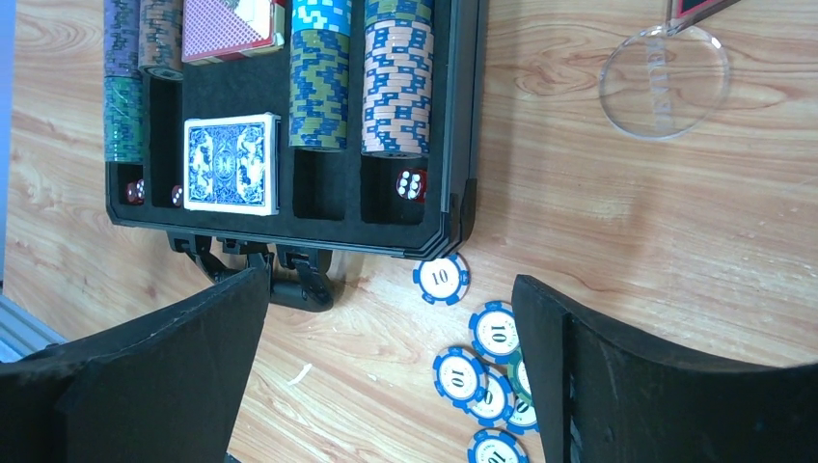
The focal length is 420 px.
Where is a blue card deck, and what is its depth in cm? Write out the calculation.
Pixel: (231, 147)
Endpoints: (230, 212), (231, 117)
Size in pixels = sqrt((231 - 230)^2 + (212 - 117)^2) = 95 px
Actual size ≈ 6.4 cm
Distance from the camera = focal length * actual size / size in pixels = 420 * 6.4 / 95 = 28.3 cm
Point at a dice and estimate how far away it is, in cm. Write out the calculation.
Pixel: (410, 185)
Endpoints: (409, 199), (413, 169)
Size in pixels = sqrt((413 - 409)^2 + (199 - 169)^2) = 30 px
Actual size ≈ 1.7 cm
Distance from the camera = focal length * actual size / size in pixels = 420 * 1.7 / 30 = 23.8 cm
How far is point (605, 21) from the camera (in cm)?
22.8
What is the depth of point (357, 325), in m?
0.31
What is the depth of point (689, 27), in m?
0.21
